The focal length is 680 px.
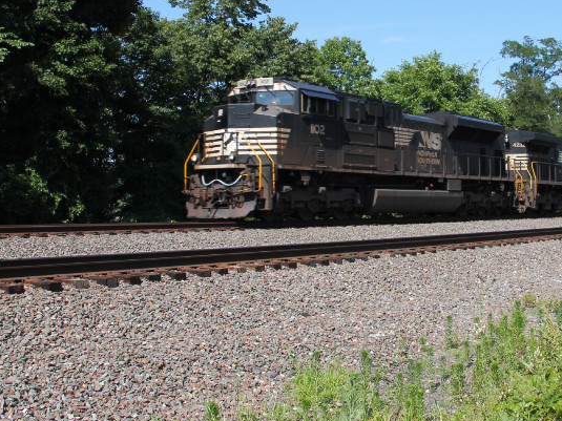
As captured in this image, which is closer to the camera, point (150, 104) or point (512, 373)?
point (512, 373)

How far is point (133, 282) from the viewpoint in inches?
322

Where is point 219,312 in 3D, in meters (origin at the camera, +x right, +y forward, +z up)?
(-0.61, 7.18, -1.03)

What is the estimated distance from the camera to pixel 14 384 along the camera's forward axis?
515 cm

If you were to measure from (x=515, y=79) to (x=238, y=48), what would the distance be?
1971 inches

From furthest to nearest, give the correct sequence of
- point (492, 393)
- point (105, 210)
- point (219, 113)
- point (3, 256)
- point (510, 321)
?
point (105, 210) > point (219, 113) > point (3, 256) > point (510, 321) > point (492, 393)

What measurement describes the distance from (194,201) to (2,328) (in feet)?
40.7

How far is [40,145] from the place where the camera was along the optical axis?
20555 millimetres

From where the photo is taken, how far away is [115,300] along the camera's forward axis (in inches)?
284

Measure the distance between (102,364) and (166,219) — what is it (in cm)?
1824

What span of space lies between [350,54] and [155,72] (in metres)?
20.3

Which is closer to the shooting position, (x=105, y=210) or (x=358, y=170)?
(x=358, y=170)

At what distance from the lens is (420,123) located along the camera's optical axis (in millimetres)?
21856

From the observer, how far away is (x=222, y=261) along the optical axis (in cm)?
1002

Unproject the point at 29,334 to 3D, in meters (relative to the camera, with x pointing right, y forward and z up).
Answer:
(-2.06, 6.06, -1.01)

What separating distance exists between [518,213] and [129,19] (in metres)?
16.8

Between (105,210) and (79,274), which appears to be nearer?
(79,274)

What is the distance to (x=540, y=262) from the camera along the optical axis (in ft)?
38.5

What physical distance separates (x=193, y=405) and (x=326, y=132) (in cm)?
1390

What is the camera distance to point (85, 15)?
2132cm

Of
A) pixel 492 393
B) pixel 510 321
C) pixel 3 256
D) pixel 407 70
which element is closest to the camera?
pixel 492 393

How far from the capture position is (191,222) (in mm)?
19263

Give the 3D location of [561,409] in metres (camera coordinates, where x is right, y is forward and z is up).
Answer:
(1.84, 4.38, -1.31)
